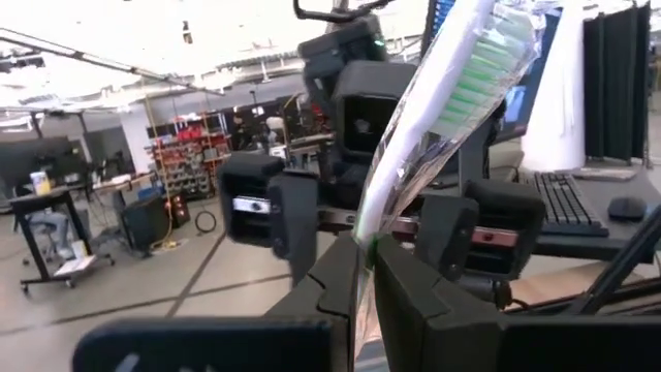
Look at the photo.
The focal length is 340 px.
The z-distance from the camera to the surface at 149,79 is 4752 mm.
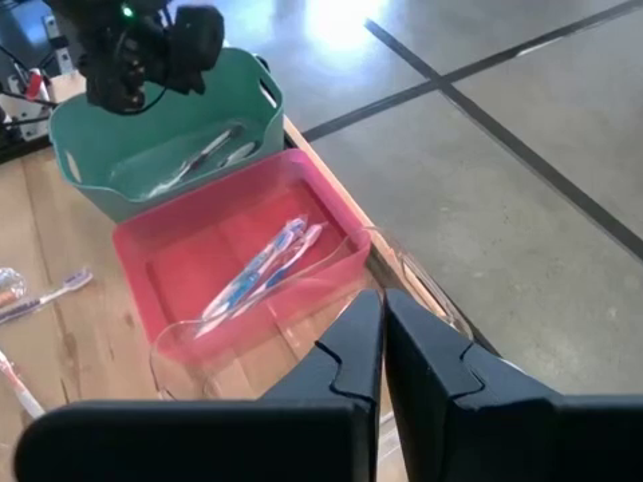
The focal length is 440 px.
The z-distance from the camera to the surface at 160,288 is 545 mm.
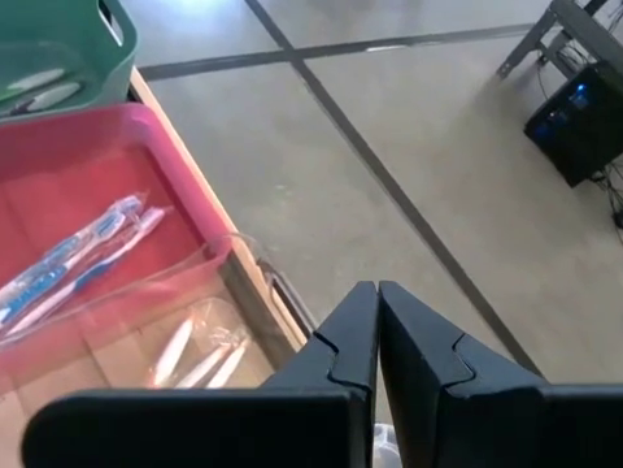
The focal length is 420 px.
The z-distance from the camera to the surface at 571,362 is 1642 mm.
